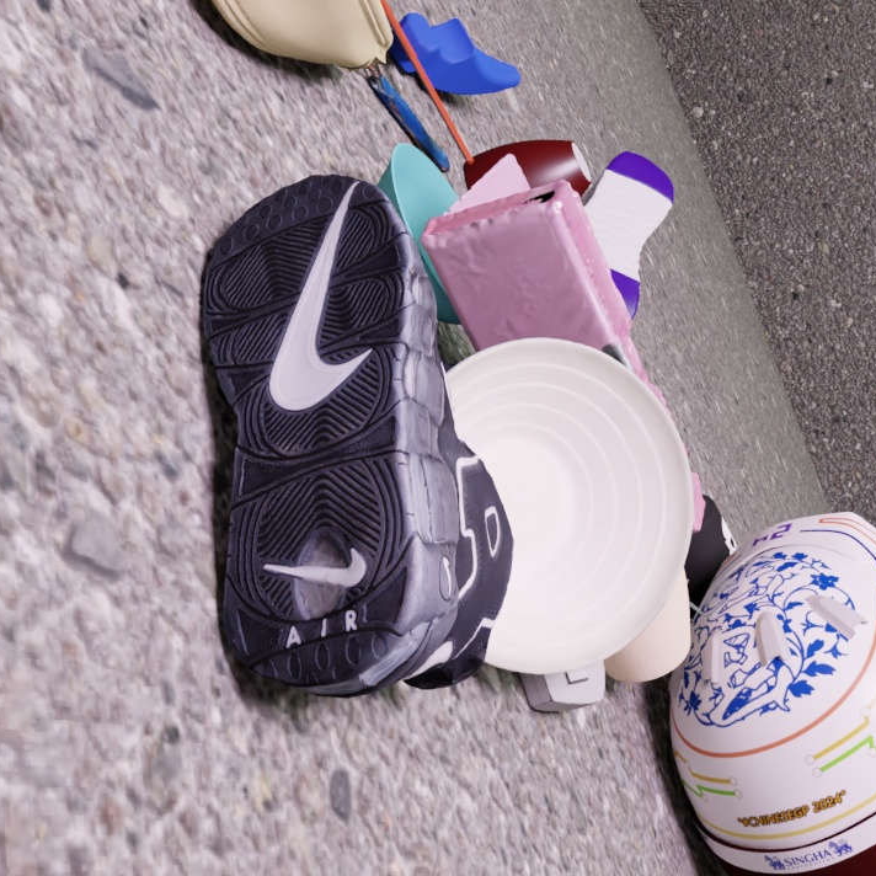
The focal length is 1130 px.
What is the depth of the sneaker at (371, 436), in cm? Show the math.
Edges: (334, 176), (371, 693)
True size across the view ≈ 23.3 cm
Size in pixels = √((371 − 334)² + (693 − 176)²) = 518 px
Depth = focal length × true size / size in pixels = 1130 × 23.3 / 518 = 50.8 cm
